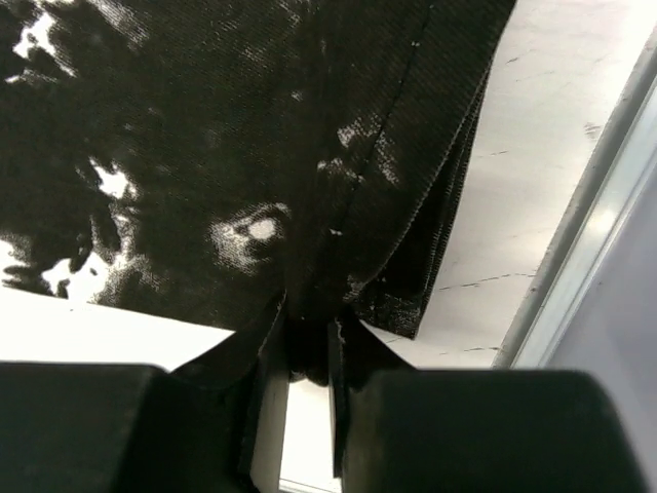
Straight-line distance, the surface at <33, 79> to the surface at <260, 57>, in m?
0.072

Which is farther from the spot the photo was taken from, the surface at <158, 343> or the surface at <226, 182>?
surface at <158, 343>

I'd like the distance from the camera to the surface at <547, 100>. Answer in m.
0.106

